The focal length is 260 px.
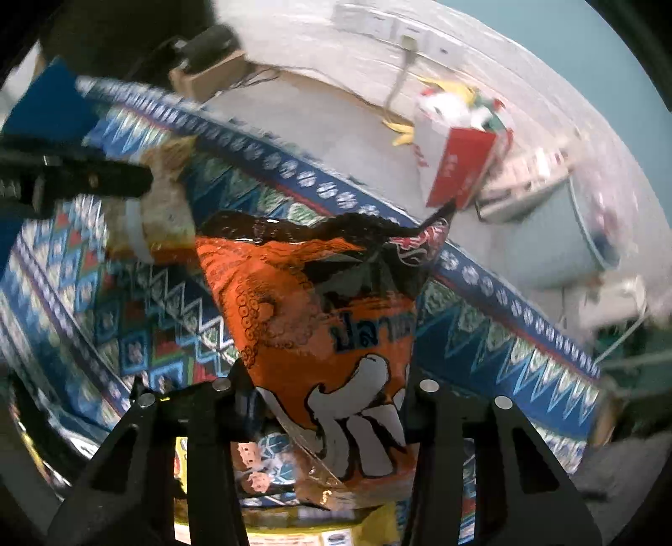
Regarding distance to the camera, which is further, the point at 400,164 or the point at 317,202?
the point at 400,164

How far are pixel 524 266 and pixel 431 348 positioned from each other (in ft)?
1.938

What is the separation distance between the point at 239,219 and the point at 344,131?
669mm

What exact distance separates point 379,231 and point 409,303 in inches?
1.02

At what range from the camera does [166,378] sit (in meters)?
0.140

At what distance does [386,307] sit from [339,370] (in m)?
0.023

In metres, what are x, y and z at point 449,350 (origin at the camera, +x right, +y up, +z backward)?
(0.073, -0.046, -0.135)

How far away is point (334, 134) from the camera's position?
2.112ft

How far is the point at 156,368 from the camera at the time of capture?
0.141 metres

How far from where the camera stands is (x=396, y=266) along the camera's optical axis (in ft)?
0.262

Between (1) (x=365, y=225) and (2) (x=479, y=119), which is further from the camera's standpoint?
(2) (x=479, y=119)

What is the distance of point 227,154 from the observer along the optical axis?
6.27 inches

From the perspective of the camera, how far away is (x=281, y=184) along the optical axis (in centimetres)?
15.4

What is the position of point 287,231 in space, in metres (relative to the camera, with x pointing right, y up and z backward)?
(-0.014, 0.014, -0.090)

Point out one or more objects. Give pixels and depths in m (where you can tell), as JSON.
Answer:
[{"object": "dark snack bag", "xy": [256, 470], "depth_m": 0.108}, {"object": "yellow pack", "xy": [293, 534]}, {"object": "orange snack bag", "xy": [303, 303], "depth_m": 0.073}]

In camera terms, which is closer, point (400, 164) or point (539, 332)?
point (539, 332)

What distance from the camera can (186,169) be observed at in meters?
0.164

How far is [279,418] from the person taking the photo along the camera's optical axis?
69 millimetres
